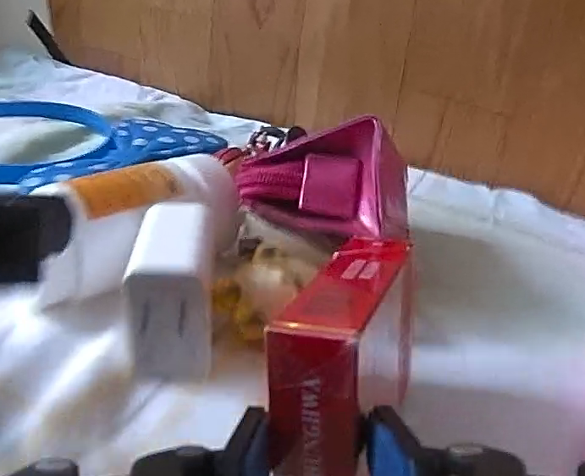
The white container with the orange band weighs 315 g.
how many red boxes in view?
There is one red box.
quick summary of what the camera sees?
A red box is near the gripper, with a white charger block, a shiny magenta pouch, a white container with an orange label and a blue polka-dot item around it.
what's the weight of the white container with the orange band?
315 g
Check if the white plug-in charger block @ (173, 300) is closer to camera than the red rectangular carton @ (329, 372). (yes/no)
no
How distant is the red rectangular carton @ (329, 372) from the white plug-in charger block @ (173, 300)? (in centimeters)
around 9.7 cm
How far back is the spot at pixel (460, 53) relative to the magenta zip pouch @ (338, 194), as seen by the camera? (in centimeters)
around 18.0 cm
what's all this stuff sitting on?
It's sitting on a white cloth.
Estimate how far the spot at pixel (460, 53) lies from the magenta zip pouch @ (338, 194) in the physical scene. (in centimeters)
around 24.1 cm
